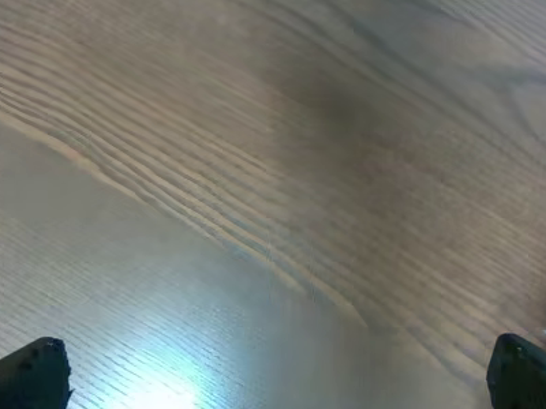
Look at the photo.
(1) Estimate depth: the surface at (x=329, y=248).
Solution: 0.38m.
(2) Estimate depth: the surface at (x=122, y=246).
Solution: 0.37m.
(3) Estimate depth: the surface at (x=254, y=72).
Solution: 0.39m.
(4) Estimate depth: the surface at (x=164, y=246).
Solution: 0.37m.
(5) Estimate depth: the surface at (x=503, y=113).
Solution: 0.41m.
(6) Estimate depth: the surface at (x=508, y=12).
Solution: 0.42m.
